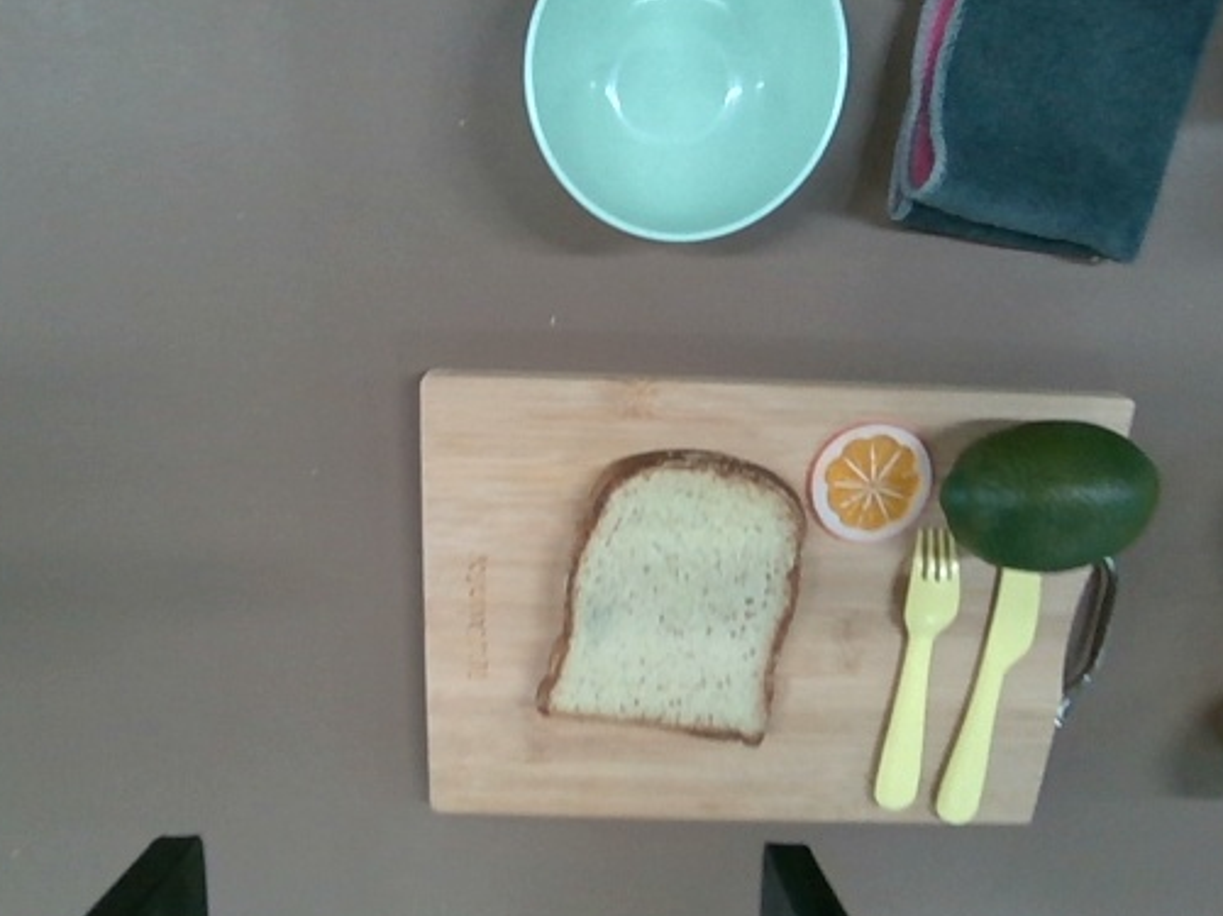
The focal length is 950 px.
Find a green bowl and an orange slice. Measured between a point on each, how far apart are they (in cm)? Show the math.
Green bowl: at (687, 52), depth ≈ 38.1 cm
Orange slice: at (872, 475), depth ≈ 44.0 cm
Difference across the image ≈ 19.3 cm
Depth difference = 44.0 - 38.1 = 5.9 cm
Straight-line distance = √(difference across the image² + depth difference²) = √(19.3² + 5.9²) = 20.2 cm
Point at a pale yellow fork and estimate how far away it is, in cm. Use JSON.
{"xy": [931, 604], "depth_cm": 45.7}
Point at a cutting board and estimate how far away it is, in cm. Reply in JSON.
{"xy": [518, 445], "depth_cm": 43.9}
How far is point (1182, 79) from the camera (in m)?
0.38
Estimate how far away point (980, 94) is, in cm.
37.6
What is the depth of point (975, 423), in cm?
43.5
